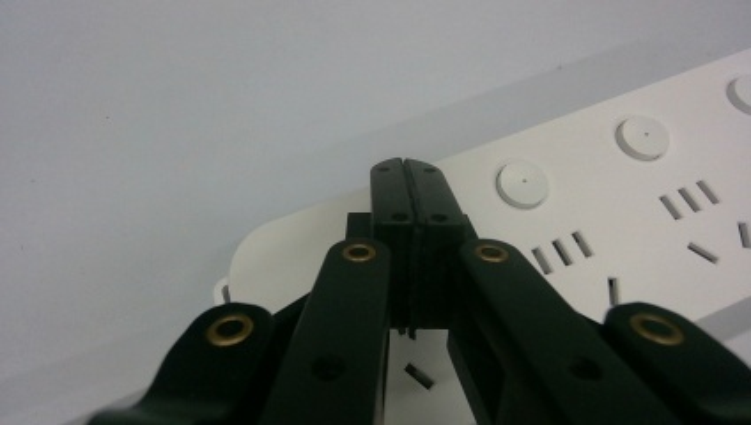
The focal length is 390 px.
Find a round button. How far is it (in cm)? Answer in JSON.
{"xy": [521, 185], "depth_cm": 11.3}
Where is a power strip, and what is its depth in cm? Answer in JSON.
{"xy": [620, 204], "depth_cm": 11.1}
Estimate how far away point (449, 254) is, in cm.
8.2
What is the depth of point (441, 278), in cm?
8.3
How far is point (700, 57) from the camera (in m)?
0.17
